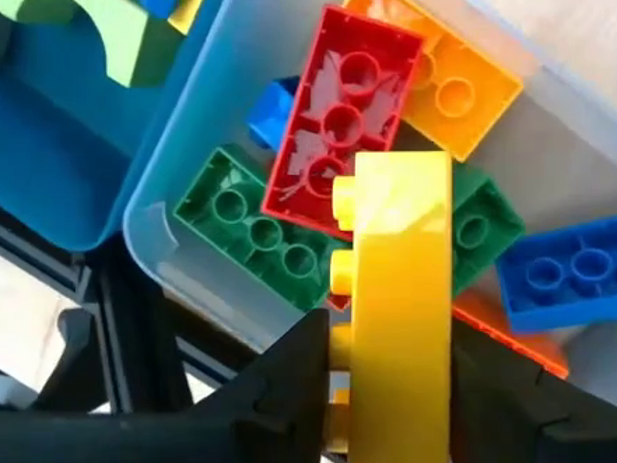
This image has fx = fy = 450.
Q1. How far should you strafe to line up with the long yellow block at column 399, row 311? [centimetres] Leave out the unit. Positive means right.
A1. +0.4

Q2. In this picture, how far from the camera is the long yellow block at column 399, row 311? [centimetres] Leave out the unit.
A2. 8.5

